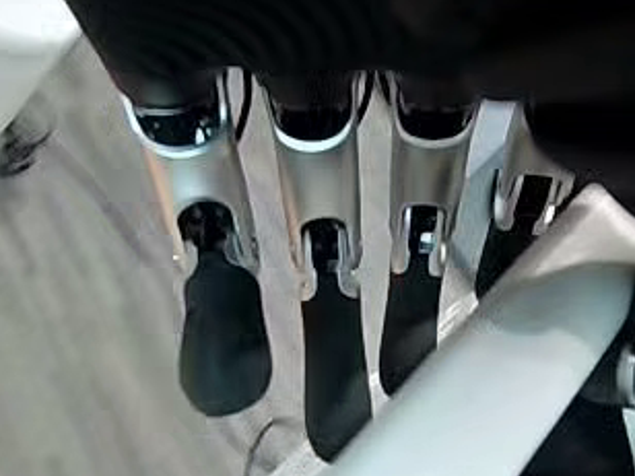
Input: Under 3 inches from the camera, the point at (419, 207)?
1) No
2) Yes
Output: 1)
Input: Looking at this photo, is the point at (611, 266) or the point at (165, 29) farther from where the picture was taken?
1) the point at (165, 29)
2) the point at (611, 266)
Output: 2)
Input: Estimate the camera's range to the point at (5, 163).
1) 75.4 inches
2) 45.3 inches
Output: 2)
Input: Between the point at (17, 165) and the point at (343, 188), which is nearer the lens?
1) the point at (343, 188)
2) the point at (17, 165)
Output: 1)
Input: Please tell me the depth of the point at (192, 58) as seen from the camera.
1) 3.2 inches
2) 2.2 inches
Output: 1)
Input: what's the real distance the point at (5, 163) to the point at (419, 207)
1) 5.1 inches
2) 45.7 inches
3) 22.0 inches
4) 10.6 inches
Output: 2)
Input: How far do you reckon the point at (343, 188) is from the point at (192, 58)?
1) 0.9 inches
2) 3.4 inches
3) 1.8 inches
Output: 3)
